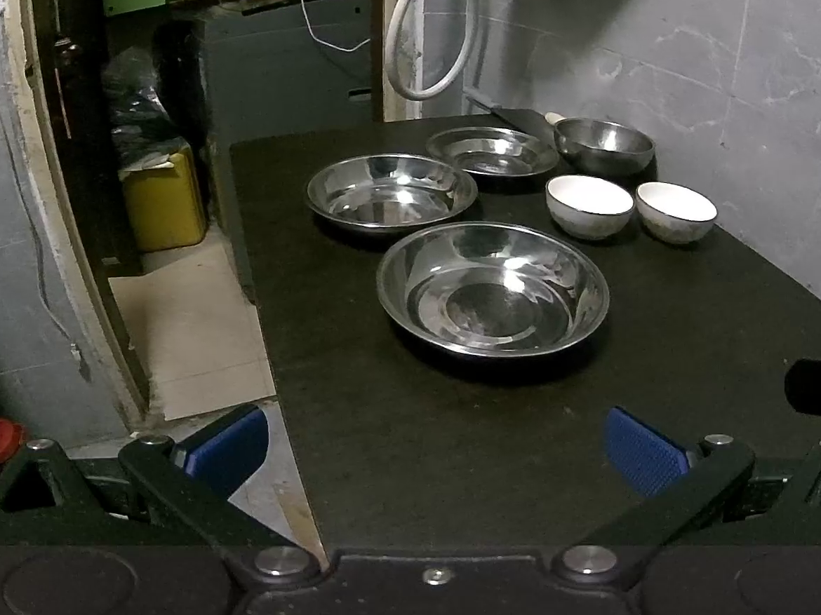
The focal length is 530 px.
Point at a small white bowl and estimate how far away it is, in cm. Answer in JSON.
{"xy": [589, 206], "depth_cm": 48.9}
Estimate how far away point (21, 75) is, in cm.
64.4
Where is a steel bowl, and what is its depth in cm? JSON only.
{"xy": [487, 291], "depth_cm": 40.1}
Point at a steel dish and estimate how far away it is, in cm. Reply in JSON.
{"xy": [475, 149], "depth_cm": 64.2}
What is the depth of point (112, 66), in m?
1.489
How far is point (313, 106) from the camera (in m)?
1.294
